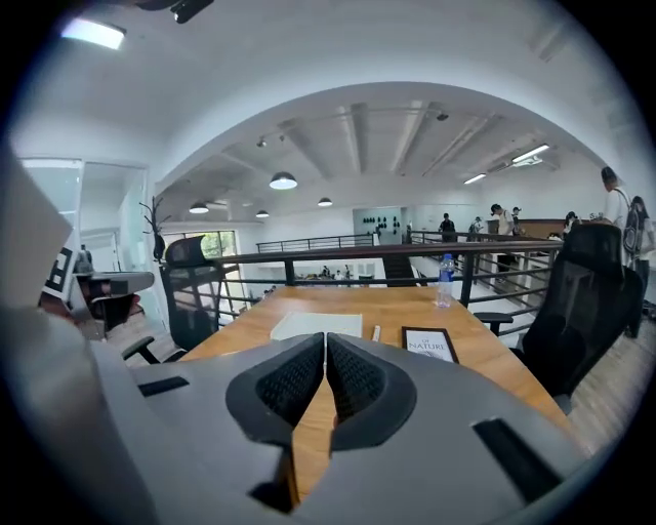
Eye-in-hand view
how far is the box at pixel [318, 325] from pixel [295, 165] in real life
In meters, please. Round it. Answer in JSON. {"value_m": 5.34}
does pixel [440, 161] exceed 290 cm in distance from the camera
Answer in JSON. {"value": true}
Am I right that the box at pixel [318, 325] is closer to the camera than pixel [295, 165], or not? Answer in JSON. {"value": true}
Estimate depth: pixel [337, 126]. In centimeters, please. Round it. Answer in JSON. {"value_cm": 312}
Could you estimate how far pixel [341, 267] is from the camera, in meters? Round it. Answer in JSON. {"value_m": 5.82}
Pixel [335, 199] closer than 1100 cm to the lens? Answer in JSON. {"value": true}
